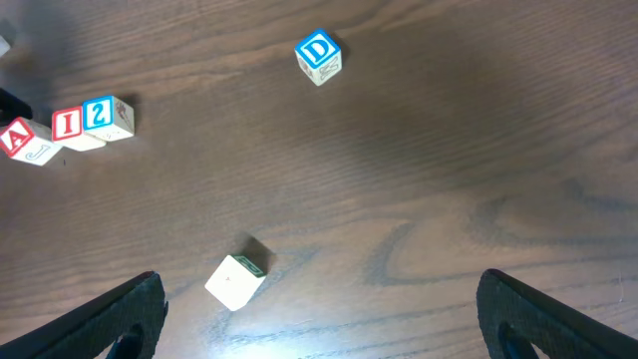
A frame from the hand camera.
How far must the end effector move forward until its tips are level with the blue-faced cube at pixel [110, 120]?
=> 8.1 inches
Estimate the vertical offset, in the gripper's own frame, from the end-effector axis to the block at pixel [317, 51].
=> Up: 2.2 inches
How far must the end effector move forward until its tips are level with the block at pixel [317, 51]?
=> 8.8 inches
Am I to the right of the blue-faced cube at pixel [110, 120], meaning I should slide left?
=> Yes
